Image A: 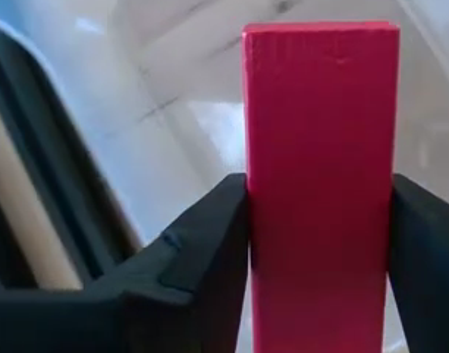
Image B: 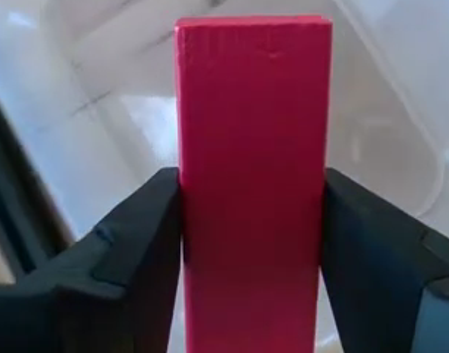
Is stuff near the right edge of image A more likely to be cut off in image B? no
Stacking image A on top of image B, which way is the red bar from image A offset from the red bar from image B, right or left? right
